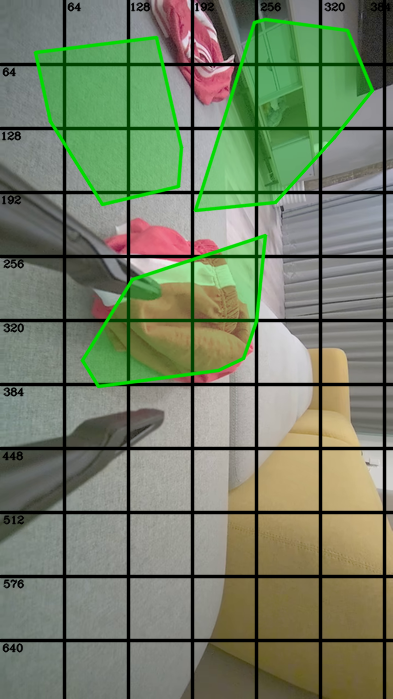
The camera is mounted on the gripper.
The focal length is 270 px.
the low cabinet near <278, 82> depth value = 72.4 inches.
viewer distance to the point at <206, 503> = 14.7 inches.
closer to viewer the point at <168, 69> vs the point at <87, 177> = The point at <87, 177>.
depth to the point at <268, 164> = 121.3 inches.
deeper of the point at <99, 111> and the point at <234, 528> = The point at <234, 528>.
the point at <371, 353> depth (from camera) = 127.6 inches.
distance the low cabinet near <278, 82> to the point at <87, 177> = 99.7 inches.
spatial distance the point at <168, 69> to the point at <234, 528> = 32.3 inches.
